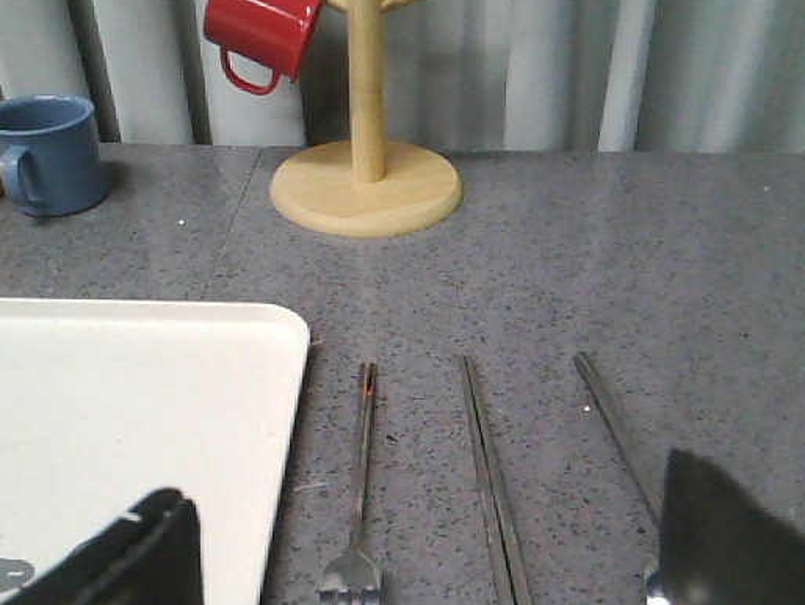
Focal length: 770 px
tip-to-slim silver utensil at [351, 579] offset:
Left 0.032 m, down 0.131 m, forward 0.155 m
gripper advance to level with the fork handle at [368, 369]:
0.297 m
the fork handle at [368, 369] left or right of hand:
Left
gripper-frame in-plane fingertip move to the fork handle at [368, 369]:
Left 0.034 m, down 0.102 m
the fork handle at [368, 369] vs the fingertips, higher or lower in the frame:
Higher
